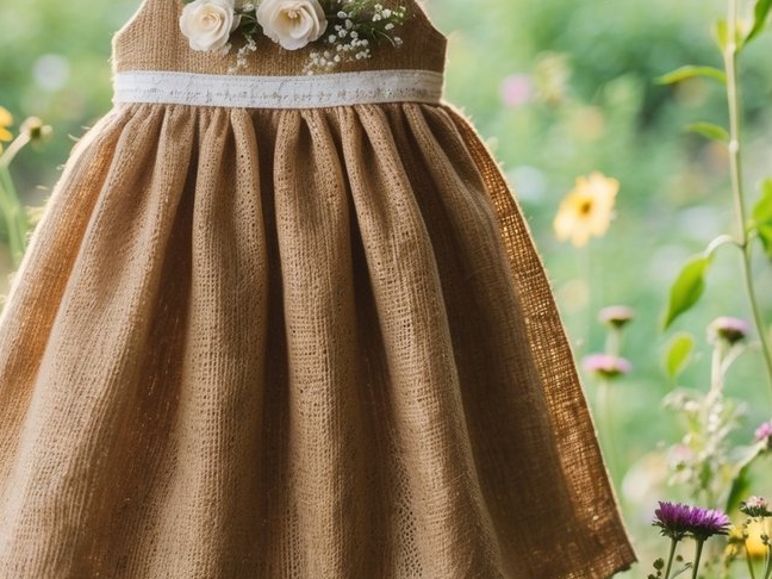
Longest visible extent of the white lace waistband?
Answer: Around 7.2 inches.
